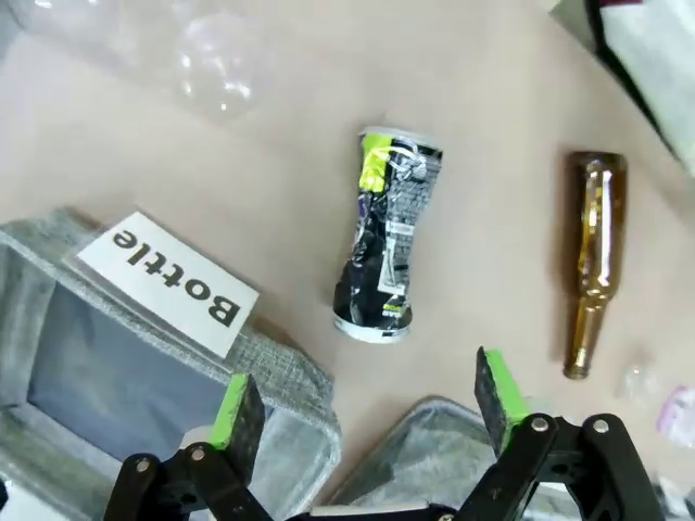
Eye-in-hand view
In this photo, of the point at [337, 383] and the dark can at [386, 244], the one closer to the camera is the dark can at [386, 244].
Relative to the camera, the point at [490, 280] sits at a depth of 11.9 inches.
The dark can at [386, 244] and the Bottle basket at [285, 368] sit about 4.1 inches from each other.
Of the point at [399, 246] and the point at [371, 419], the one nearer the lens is the point at [399, 246].
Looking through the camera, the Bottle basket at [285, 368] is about 9.8 inches away.
